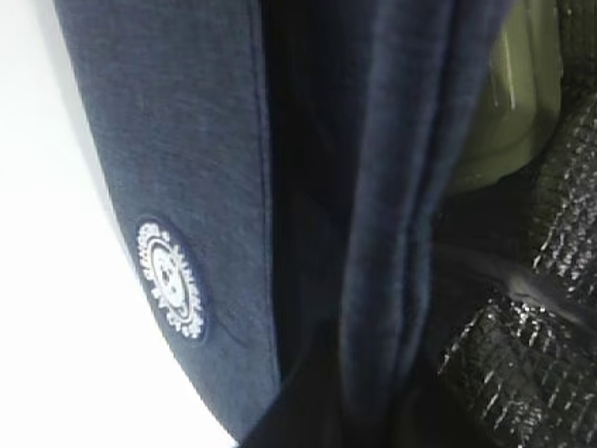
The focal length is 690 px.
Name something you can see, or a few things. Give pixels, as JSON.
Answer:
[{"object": "pale green lunch box", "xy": [511, 109]}]

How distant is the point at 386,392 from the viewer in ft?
0.304

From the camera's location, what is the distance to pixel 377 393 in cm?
9.5

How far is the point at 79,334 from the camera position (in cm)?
26.4

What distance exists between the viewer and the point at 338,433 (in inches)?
3.38

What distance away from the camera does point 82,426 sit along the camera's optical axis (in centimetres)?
27.7

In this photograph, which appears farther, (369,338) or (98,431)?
(98,431)

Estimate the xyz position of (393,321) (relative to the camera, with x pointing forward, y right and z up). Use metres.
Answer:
(0.090, 0.012, -0.013)

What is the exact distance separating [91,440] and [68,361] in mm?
36

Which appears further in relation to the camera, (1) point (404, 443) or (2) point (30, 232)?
(2) point (30, 232)

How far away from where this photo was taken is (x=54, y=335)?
0.261m

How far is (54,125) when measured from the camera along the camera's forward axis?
236 millimetres

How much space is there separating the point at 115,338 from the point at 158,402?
0.035 m

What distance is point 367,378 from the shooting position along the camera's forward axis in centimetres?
9.4

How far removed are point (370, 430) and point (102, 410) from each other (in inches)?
8.10

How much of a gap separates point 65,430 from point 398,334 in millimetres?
219

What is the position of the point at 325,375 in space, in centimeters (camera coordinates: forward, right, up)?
(9.7, 0.4, -2.1)
